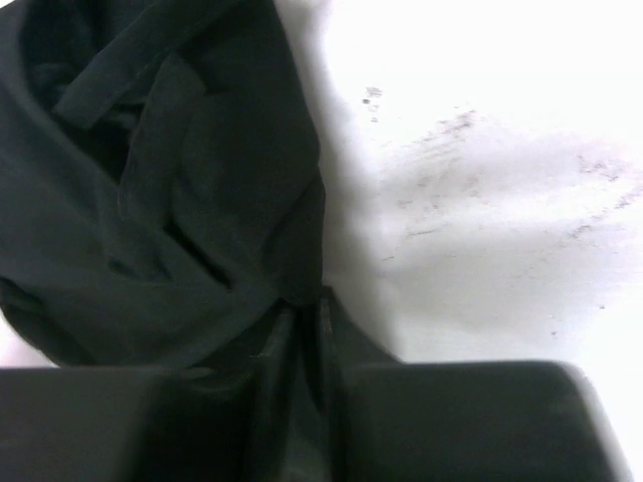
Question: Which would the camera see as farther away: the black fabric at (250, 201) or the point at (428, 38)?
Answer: the black fabric at (250, 201)

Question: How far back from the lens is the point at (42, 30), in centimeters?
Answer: 17.3 cm

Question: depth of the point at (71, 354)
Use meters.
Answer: 0.276 m

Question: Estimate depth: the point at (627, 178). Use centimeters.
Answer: 10.0 cm

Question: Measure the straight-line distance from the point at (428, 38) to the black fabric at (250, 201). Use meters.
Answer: 0.085 m

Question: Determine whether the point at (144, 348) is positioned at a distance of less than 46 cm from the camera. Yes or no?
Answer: yes

